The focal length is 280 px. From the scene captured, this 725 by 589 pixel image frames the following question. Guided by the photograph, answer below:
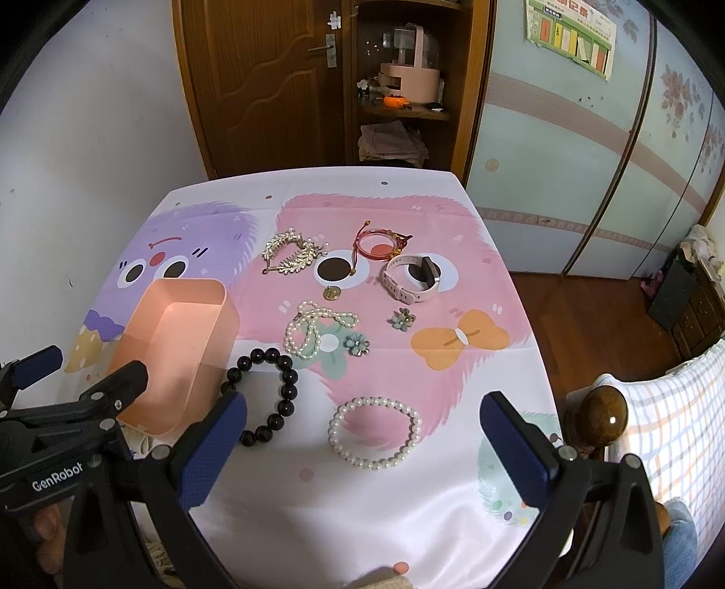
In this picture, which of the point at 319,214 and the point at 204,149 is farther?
the point at 204,149

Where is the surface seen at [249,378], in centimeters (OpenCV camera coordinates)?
(-11.2, 6.6, 25.3)

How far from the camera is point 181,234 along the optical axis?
400 mm

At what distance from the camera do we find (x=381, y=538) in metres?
0.167

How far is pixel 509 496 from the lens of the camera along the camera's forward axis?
180 millimetres

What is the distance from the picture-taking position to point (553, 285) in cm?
126.1

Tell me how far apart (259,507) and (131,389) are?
0.492 ft

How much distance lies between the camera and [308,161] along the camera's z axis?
4.619 feet

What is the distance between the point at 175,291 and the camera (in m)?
0.287

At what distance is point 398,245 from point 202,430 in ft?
1.104

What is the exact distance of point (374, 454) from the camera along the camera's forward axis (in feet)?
0.698

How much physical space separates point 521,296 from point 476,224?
99.7cm

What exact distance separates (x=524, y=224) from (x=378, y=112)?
76.2 cm

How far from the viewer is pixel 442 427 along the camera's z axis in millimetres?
226

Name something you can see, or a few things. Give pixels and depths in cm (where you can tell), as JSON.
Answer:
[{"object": "white pearl bracelet", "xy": [375, 432]}, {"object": "gold pendant", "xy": [333, 294], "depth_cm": 31.4}, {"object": "table", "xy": [363, 499], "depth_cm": 18.9}, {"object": "pearl necklace", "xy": [313, 332]}, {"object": "black bead bracelet", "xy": [264, 396]}, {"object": "red bangle", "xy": [377, 248]}]

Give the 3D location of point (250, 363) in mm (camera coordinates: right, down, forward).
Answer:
(-111, 51, 255)

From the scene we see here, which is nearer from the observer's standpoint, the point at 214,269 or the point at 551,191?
the point at 214,269

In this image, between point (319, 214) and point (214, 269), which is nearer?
point (214, 269)
